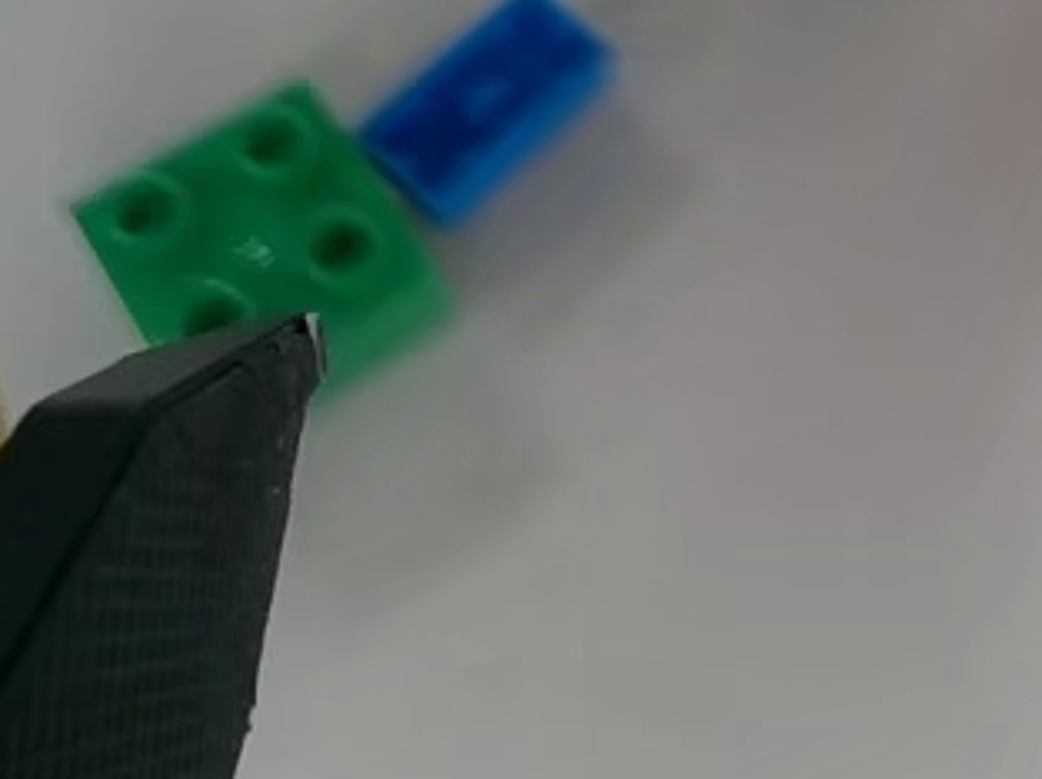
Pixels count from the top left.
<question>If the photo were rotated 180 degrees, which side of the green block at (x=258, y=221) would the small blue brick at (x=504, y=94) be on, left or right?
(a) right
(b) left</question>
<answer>(b)</answer>
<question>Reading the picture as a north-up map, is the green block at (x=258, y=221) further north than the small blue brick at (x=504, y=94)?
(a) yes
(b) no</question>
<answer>(b)</answer>
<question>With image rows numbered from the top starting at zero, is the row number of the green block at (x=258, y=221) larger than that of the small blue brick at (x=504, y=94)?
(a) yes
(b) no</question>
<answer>(a)</answer>
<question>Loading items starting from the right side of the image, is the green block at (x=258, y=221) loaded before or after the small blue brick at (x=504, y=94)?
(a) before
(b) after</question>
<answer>(b)</answer>
